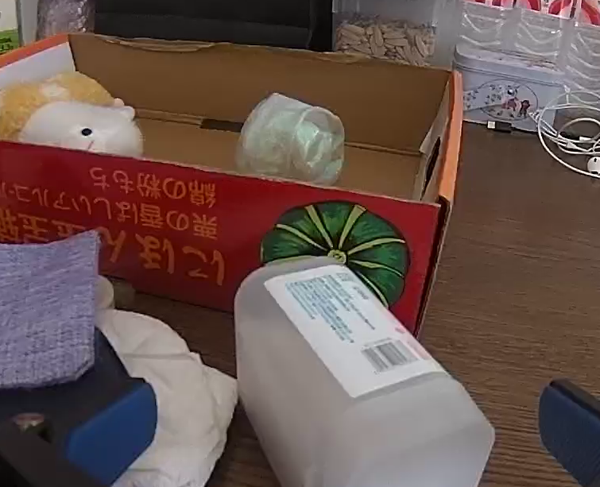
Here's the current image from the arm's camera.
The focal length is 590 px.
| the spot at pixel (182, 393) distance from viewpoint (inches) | 7.8 |
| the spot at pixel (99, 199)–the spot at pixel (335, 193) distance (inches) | 4.1 |
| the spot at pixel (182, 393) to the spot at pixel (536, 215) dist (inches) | 10.7 |
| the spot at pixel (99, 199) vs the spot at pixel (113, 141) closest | spot at pixel (99, 199) |
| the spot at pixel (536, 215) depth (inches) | 14.6 |
